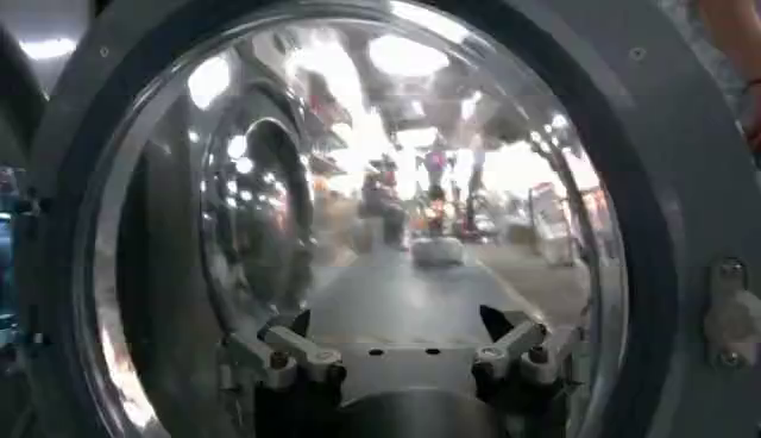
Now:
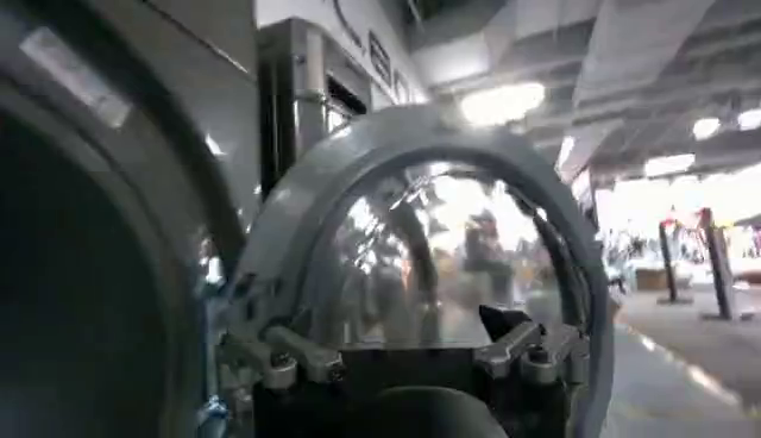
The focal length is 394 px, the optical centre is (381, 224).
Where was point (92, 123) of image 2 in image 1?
out of view
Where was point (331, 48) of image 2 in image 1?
out of view
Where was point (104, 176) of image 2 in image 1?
out of view
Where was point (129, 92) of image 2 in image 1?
out of view
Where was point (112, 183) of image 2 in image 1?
out of view
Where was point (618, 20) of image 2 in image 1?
out of view
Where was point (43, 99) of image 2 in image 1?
out of view
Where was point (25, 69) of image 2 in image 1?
out of view
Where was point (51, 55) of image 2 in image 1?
out of view
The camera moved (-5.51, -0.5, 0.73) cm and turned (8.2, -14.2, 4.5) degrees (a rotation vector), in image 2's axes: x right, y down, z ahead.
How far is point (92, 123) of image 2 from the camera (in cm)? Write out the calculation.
In image 1: out of view, so can't triangulate
Estimated depth ≈ 29.6 cm
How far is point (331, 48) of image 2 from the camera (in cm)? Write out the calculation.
In image 1: out of view, so can't triangulate
Estimated depth ≈ 66.8 cm
